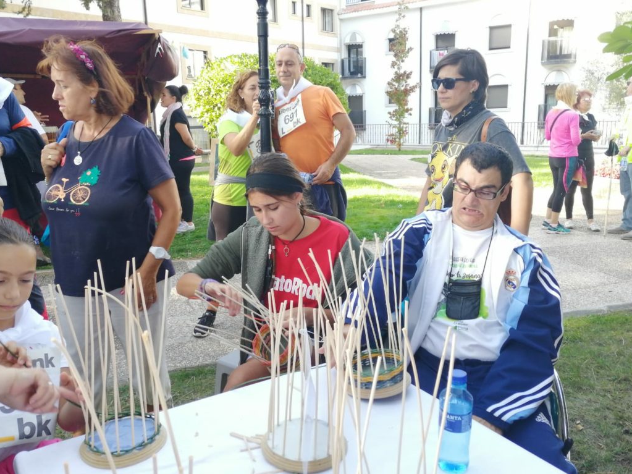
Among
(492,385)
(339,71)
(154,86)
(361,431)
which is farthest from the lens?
(339,71)

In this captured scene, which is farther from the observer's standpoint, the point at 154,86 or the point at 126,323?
the point at 154,86

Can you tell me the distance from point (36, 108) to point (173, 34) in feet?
48.2

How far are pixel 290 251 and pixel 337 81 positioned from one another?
559 inches

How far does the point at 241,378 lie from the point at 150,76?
11.8 feet

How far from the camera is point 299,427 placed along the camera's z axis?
133 centimetres

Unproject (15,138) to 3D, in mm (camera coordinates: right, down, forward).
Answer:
(-1575, -514, 2831)

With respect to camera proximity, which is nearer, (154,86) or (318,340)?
(318,340)

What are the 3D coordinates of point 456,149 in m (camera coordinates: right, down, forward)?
(0.70, -0.43, 2.68)

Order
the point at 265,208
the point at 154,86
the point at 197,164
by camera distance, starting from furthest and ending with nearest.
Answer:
1. the point at 197,164
2. the point at 154,86
3. the point at 265,208

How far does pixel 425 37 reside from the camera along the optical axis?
27.8 m

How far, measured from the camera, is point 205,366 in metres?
3.32

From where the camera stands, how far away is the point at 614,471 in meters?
2.33

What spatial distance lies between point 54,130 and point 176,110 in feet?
4.64

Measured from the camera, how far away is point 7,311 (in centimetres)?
167

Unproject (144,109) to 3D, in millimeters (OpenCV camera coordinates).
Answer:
(-1529, -1139, 4809)

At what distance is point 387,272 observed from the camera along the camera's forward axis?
173 centimetres

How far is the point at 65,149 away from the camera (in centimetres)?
227

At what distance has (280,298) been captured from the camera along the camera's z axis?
7.37 feet

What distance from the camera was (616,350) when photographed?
3.39 m

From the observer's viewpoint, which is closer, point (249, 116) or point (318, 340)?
point (318, 340)

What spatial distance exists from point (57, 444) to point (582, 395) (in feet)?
8.65

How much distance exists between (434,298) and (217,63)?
12.2m
